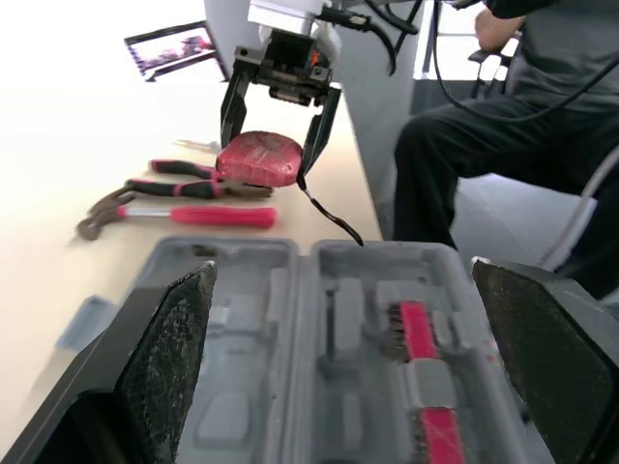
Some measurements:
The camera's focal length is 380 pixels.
### Please identify which of the surface at column 121, row 264 and the seated person near column 503, row 125 is nearest the camera.
The surface at column 121, row 264

### Please identify which of the surface at column 264, row 369 and the pink-handled hammer near column 183, row 214 is nearest the camera.
The surface at column 264, row 369

### Please identify which of the surface at column 601, row 398 and the surface at column 150, row 198 is nearest the camera.
The surface at column 601, row 398

